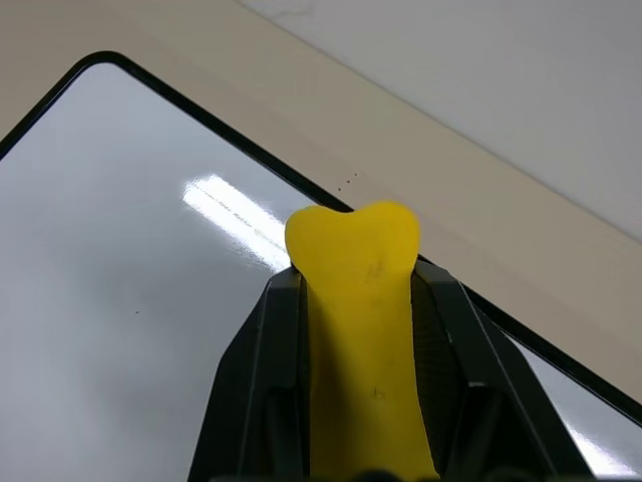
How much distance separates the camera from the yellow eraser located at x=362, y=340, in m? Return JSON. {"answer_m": 0.088}
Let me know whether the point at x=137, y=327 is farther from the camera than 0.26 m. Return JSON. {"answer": false}
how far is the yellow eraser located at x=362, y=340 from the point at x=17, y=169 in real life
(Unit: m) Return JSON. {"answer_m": 0.129}
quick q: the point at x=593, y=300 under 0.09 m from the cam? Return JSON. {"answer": false}
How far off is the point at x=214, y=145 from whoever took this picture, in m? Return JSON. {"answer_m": 0.131}
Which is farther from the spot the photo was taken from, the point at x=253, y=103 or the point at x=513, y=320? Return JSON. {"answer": "point at x=253, y=103"}
